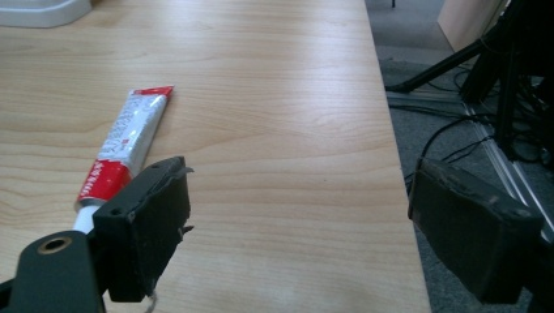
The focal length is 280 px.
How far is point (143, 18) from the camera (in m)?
0.32
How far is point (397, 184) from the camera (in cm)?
16.4
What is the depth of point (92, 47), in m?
0.28
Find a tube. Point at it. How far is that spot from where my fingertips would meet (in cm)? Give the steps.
Where the fingertips would meet: pixel (298, 178), depth ≈ 11.2 cm
Tube: pixel (127, 140), depth ≈ 16.7 cm
Forward = object depth - fingertip depth = 16.7 - 11.2 = 5.5 cm
Right of the fingertips ≈ -9.7 cm
Down from the fingertips ≈ -1.8 cm
Total distance = √(forward² + right² + down²) = √(5.5² + (-9.7)² + (-1.8)²) = 11.3 cm
